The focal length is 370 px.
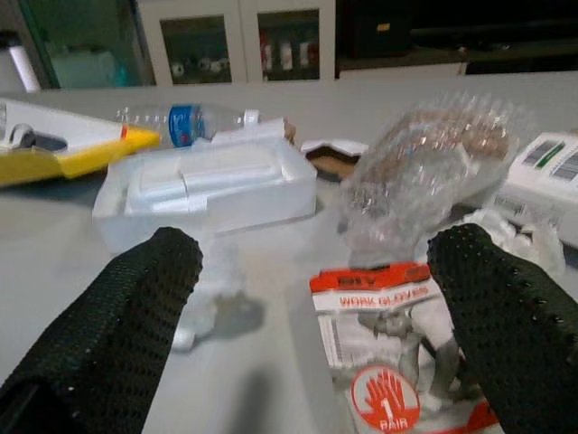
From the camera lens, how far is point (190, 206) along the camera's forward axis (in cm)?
23.6

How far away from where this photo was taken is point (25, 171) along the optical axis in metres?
0.293

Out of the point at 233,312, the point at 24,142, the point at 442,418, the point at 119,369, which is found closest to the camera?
the point at 119,369

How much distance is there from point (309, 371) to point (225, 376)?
0.037 metres

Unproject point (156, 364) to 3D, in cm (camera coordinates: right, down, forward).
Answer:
(-2.7, 3.1, 7.5)

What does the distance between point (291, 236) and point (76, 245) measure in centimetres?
14.6

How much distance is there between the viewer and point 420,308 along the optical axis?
166 millimetres

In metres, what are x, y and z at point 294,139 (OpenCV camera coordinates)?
(0.006, -0.083, 0.411)

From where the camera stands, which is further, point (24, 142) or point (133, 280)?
point (24, 142)

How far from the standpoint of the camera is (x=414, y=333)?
0.157 m

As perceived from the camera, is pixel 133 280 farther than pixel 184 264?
No

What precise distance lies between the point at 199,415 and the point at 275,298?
6.8 cm

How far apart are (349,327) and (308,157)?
19.2cm

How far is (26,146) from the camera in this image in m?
0.343

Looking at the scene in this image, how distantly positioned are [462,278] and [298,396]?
0.309 ft

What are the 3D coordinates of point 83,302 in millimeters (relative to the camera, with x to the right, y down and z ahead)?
(-37, 16, 66)

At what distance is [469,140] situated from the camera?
216 mm

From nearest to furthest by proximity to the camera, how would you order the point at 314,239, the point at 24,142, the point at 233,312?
the point at 233,312 → the point at 314,239 → the point at 24,142

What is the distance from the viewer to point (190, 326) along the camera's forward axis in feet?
0.582

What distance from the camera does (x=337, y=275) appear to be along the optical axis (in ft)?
0.622

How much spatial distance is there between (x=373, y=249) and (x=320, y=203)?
0.076 meters

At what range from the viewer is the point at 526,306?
0.066 meters

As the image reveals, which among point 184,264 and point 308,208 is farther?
point 308,208
